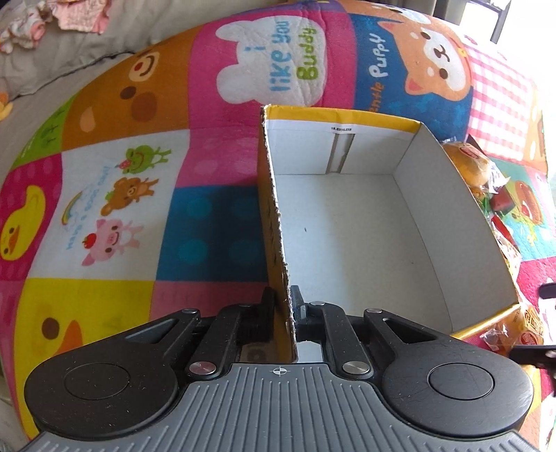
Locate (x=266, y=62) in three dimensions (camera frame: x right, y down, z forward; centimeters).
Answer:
(-1.9, -19.5, 25.2)

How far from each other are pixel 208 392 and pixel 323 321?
0.167 ft

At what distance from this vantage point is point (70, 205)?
9.43 inches

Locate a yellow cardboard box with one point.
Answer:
[276, 209]

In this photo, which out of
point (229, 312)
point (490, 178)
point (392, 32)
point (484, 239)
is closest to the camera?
point (229, 312)

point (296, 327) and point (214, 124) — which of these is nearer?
point (296, 327)

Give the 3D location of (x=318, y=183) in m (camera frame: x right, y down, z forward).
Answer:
(0.033, -0.045, 0.234)

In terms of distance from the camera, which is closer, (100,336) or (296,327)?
(296,327)

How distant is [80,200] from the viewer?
24.1cm

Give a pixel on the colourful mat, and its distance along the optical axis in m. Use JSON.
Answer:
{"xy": [209, 223], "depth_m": 0.213}

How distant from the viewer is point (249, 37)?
24.5cm

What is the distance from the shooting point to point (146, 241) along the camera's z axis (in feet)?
0.658

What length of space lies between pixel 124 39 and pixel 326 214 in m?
0.945

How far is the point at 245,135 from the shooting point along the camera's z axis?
28.3 centimetres

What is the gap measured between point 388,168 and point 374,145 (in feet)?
0.118

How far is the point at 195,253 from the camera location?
19.6cm

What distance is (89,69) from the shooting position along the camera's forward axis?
580 mm

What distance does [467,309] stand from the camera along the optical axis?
0.513 ft

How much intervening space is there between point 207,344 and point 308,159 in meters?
0.187
